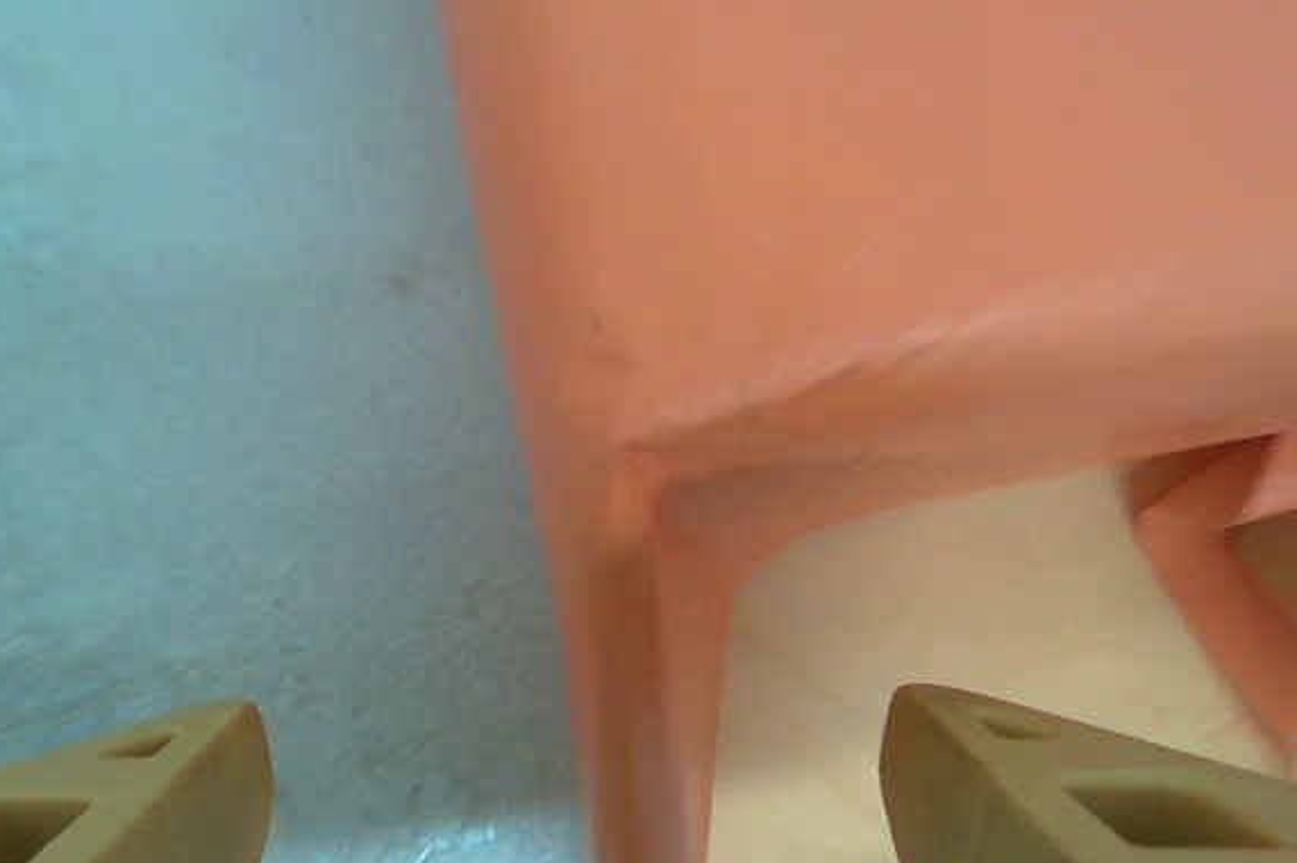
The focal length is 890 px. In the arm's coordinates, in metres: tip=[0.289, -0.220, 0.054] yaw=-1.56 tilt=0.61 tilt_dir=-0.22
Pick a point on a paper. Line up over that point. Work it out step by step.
Paper: pixel (639, 782)
Spot straight below the gripper: (530, 679)
Gap right in the image ≈ 0.015 m
Gap up in the image ≈ -0.014 m
Image right, in the arm's axes = (cos(yaw), sin(yaw)) = (cos(-1.56), sin(-1.56)) = (0.011, -1.000)
Image up, in the arm's axes = (-sin(yaw), cos(yaw)) = (1.000, 0.011)
Move = gap right * image right + gap up * image up = 0.015 * (0.011, -1.000) + (-0.014) * (1.000, 0.011) = (-0.014, -0.015) m
Target = tip + move = (0.289, -0.220) + (-0.014, -0.015) = (0.275, -0.235) m
Distance to move = sqrt((-0.014)^2 + (-0.015)^2) = 0.021 m
Lined up to begin with (within 0.02 m)? 0.021 >= 0.02, so no
